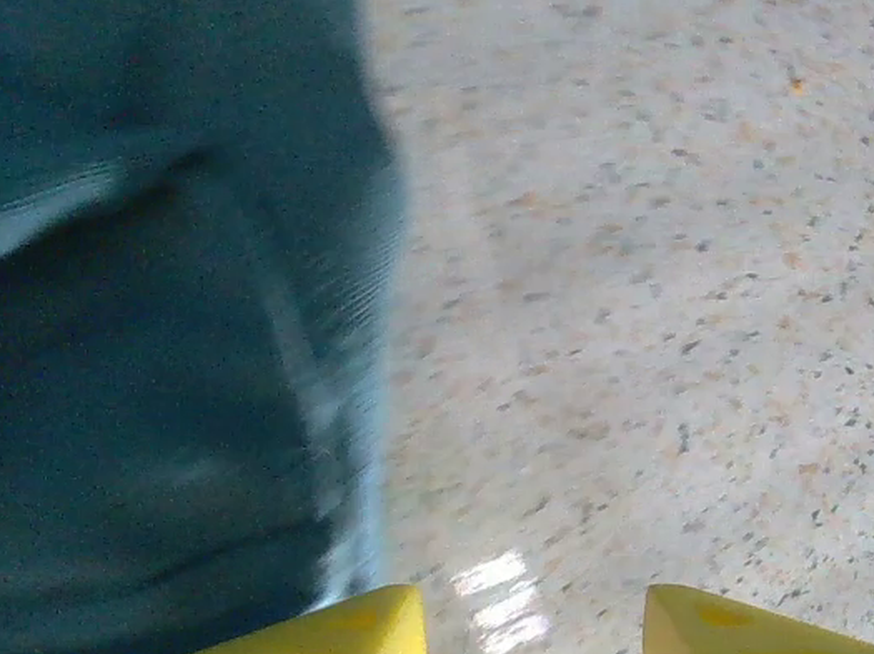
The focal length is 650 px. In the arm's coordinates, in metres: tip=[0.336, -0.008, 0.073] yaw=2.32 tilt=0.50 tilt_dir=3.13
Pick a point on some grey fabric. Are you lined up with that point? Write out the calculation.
Grey fabric: pixel (198, 202)
Spot straight below the gripper: (438, 500)
Gap right in the picture ≈ -0.045 m
Gap up in the picture ≈ 0.063 m
Picture right, in the arm's axes = (cos(yaw), sin(yaw)) = (cos(2.32), sin(2.32)) = (-0.681, 0.732)
Picture up, in the arm's axes = (-sin(yaw), cos(yaw)) = (-0.732, -0.681)
Move = gap right × picture right + gap up × picture up = -0.045 × (-0.681, 0.732) + 0.063 × (-0.732, -0.681) = (-0.015, -0.076) m
New position = tip + move = (0.336, -0.008) + (-0.015, -0.076) = (0.321, -0.084) m
Distance to move = √((-0.015)² + (-0.076)²) = 0.077 m
Lined up (within 0.02 m)? 0.077 ≥ 0.02, so no
